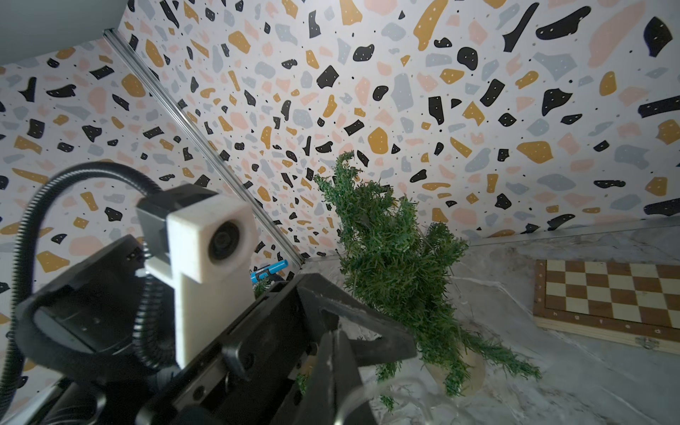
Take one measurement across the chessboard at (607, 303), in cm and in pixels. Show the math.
Real size ≈ 12.2 cm
Endpoints: (606, 339), (610, 262)
Size in pixels = √((610 − 606)² + (339 − 262)²) = 77 px
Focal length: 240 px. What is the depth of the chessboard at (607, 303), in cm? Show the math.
Distance from the camera = focal length × real size ÷ size in pixels = 240 × 12.2 ÷ 77 = 38.0 cm
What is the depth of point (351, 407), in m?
0.061
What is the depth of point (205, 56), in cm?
65.0
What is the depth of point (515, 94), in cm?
43.8
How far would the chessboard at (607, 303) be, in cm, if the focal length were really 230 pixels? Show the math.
Distance from the camera = focal length × real size ÷ size in pixels = 230 × 12.2 ÷ 77 = 36.4 cm
